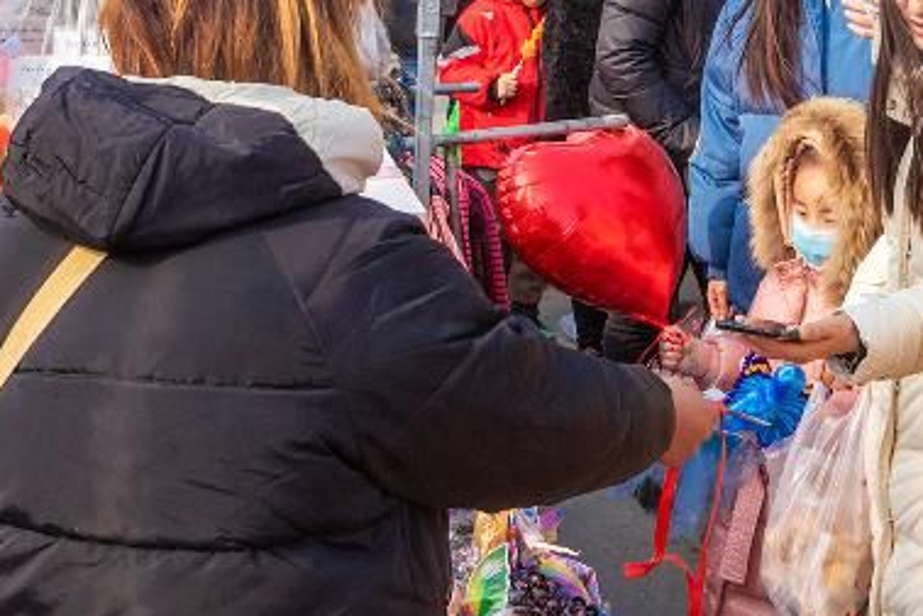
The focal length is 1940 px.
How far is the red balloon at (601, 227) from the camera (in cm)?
300.6
